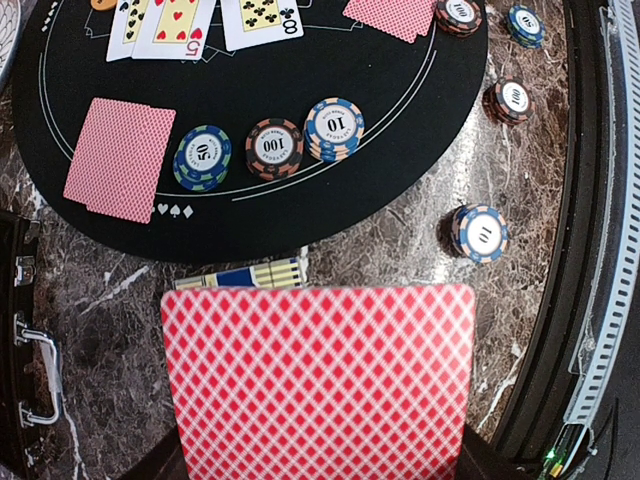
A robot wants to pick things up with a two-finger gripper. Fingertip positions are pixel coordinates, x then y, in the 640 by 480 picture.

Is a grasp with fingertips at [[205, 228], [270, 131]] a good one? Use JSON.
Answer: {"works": false, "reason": "slips"}

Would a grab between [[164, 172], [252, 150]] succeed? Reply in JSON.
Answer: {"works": false, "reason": "blocked"}

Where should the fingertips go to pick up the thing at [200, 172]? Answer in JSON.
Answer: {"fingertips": [[181, 201], [233, 122]]}

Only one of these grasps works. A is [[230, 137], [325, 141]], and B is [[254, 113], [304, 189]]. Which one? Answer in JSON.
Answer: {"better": "B", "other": "blocked"}

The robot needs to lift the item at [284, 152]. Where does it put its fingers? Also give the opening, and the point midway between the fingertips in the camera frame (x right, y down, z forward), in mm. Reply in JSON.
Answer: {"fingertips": [[266, 211], [285, 97]], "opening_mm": 86, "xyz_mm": [-25, -63, 239]}

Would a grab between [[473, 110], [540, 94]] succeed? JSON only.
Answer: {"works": true}

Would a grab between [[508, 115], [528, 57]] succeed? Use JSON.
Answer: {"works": false, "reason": "finger_hits_object"}

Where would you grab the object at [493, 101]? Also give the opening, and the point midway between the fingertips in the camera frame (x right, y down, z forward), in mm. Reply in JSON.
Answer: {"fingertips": [[487, 72], [529, 132]], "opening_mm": 61, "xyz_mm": [163, -115, 235]}

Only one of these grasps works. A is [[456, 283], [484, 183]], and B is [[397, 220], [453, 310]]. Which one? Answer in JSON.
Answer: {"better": "A", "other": "misses"}

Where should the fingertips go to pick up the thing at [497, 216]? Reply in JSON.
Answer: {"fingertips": [[472, 190], [473, 273]]}

